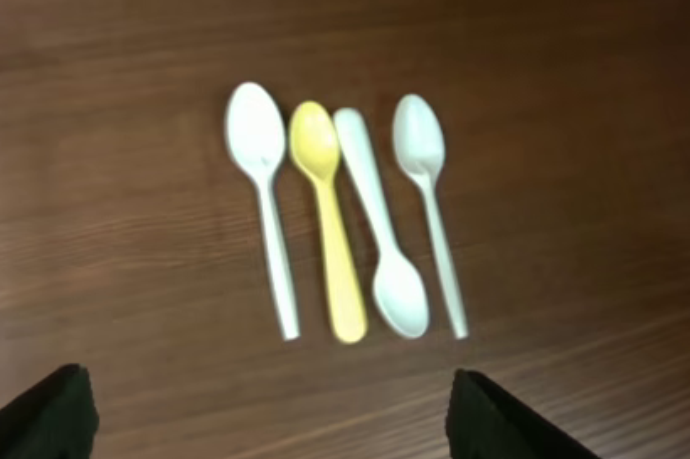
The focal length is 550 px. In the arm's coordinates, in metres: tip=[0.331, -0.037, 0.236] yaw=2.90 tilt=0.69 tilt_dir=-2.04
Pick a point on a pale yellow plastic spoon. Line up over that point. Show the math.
Pale yellow plastic spoon: pixel (313, 137)
Going straight down, the gripper lands at: (195, 343)
Gap right in the image ≈ 0.074 m
Gap up in the image ≈ 0.135 m
Image right, in the arm's axes = (cos(yaw), sin(yaw)) = (cos(2.90), sin(2.90)) = (-0.971, 0.239)
Image up, in the arm's axes = (-sin(yaw), cos(yaw)) = (-0.239, -0.971)
Move = gap right · image right + gap up · image up = 0.074 · (-0.971, 0.239) + 0.135 · (-0.239, -0.971) = (-0.104, -0.113) m
New position = tip + move = (0.331, -0.037) + (-0.104, -0.113) = (0.227, -0.150) m
Length of the move = √((-0.104)² + (-0.113)²) = 0.154 m
Lined up to begin with (within 0.02 m)? 0.154 ≥ 0.02, so no
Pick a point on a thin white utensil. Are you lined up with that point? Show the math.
Thin white utensil: pixel (396, 286)
Going straight down, the gripper lands at: (195, 343)
Gap right in the image ≈ 0.128 m
Gap up in the image ≈ 0.036 m
Image right, in the arm's axes = (cos(yaw), sin(yaw)) = (cos(2.90), sin(2.90)) = (-0.971, 0.239)
Image up, in the arm's axes = (-sin(yaw), cos(yaw)) = (-0.239, -0.971)
Move = gap right · image right + gap up · image up = 0.128 · (-0.971, 0.239) + 0.036 · (-0.239, -0.971) = (-0.133, -0.004) m
New position = tip + move = (0.331, -0.037) + (-0.133, -0.004) = (0.198, -0.041) m
Length of the move = √((-0.133)² + (-0.004)²) = 0.133 m
Lined up (within 0.02 m)? 0.133 ≥ 0.02, so no
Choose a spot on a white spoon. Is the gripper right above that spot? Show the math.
White spoon: pixel (418, 133)
Going straight down, the gripper lands at: (195, 343)
Gap right in the image ≈ 0.144 m
Gap up in the image ≈ 0.138 m
Image right, in the arm's axes = (cos(yaw), sin(yaw)) = (cos(2.90), sin(2.90)) = (-0.971, 0.239)
Image up, in the arm's axes = (-sin(yaw), cos(yaw)) = (-0.239, -0.971)
Move = gap right · image right + gap up · image up = 0.144 · (-0.971, 0.239) + 0.138 · (-0.239, -0.971) = (-0.173, -0.100) m
New position = tip + move = (0.331, -0.037) + (-0.173, -0.100) = (0.158, -0.137) m
Length of the move = √((-0.173)² + (-0.100)²) = 0.200 m
Lined up (within 0.02 m)? 0.200 ≥ 0.02, so no
